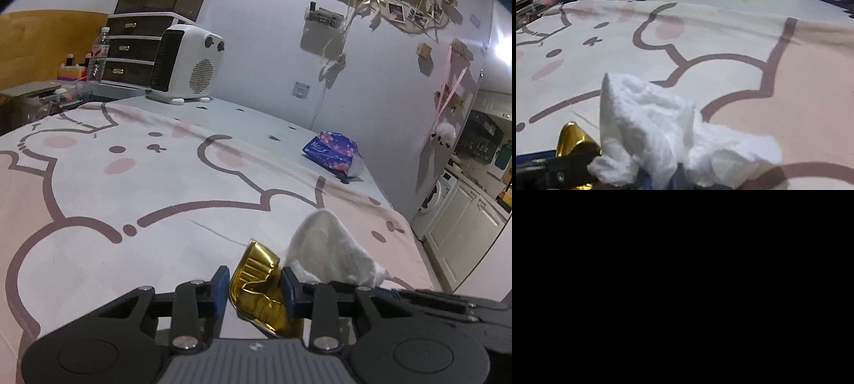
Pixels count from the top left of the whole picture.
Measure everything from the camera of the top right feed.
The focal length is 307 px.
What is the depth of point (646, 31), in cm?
38.9
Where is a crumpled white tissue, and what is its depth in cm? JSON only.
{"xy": [657, 135], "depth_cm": 12.8}
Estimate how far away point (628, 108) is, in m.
0.137
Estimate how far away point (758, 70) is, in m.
0.258
